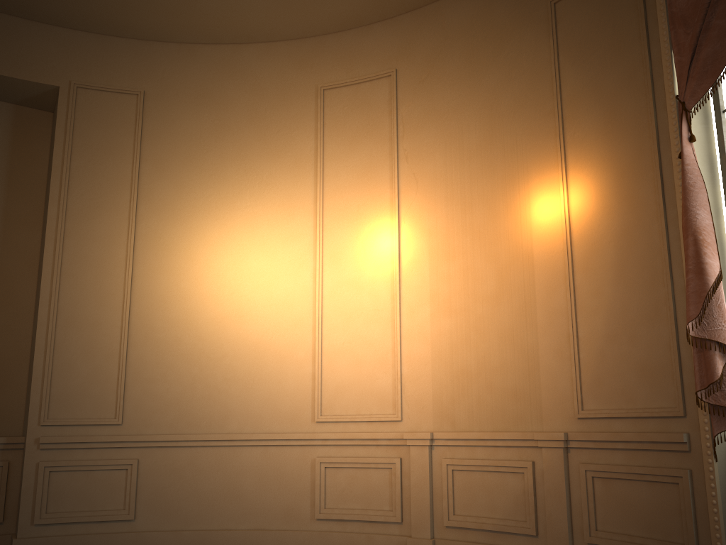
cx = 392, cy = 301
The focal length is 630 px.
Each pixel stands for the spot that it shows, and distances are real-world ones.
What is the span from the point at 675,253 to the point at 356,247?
2432mm

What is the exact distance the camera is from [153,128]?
5359 millimetres

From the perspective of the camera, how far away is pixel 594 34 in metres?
3.99

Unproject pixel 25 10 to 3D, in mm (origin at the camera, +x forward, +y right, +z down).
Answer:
(5090, -2970, -2350)

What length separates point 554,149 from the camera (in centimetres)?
415

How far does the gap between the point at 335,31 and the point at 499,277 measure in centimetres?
270

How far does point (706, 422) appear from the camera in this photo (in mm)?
3119

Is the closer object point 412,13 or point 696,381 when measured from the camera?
point 696,381

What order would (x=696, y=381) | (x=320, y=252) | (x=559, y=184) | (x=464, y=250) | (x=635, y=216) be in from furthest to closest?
(x=320, y=252)
(x=464, y=250)
(x=559, y=184)
(x=635, y=216)
(x=696, y=381)

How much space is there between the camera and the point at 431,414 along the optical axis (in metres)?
4.49

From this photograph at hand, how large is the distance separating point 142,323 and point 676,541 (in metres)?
4.06

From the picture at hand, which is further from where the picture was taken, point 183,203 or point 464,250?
point 183,203

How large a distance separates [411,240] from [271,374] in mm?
1533

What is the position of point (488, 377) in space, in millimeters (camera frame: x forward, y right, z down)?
(4282, 659, 514)

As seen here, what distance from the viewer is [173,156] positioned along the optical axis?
5339 millimetres

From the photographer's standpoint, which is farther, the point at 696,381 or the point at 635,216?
the point at 635,216

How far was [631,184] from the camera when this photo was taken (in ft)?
12.0

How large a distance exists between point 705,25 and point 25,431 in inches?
208

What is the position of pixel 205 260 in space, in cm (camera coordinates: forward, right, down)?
(519, -154, -34)

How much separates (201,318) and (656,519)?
3586 millimetres

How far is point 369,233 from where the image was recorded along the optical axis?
498 cm

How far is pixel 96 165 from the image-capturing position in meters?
5.19

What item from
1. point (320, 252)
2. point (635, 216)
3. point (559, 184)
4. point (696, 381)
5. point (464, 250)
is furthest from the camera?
point (320, 252)
